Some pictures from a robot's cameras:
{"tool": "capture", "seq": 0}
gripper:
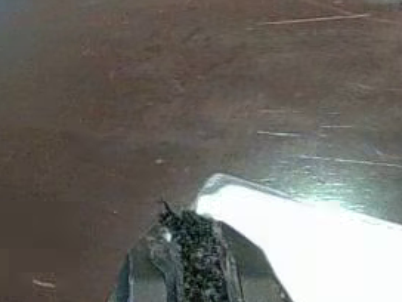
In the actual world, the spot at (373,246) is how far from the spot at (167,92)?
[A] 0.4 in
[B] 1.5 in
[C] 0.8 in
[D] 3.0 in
D
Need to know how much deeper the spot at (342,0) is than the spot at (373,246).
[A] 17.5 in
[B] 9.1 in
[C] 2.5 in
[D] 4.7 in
C
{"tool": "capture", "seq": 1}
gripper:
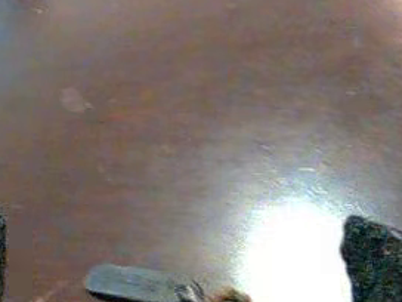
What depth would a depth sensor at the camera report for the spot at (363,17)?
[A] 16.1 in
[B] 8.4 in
B
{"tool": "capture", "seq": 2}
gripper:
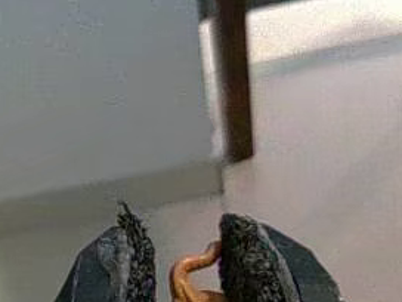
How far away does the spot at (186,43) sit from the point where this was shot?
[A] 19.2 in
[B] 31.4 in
B
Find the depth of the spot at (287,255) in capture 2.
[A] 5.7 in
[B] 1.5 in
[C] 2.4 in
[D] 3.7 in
D
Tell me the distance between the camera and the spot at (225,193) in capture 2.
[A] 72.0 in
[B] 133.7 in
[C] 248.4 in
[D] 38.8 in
D
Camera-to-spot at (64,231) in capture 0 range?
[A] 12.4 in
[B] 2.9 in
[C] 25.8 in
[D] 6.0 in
D
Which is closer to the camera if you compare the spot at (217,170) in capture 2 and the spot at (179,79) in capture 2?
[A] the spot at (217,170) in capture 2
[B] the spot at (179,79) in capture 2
B
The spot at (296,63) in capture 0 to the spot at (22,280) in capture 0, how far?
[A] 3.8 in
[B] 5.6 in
A
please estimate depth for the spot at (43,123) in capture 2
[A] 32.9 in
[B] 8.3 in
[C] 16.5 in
A
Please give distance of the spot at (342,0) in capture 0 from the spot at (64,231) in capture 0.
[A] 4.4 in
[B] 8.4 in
A
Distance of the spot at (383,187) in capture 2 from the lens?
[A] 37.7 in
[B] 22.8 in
A
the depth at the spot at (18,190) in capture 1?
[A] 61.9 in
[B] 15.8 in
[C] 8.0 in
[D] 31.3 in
C
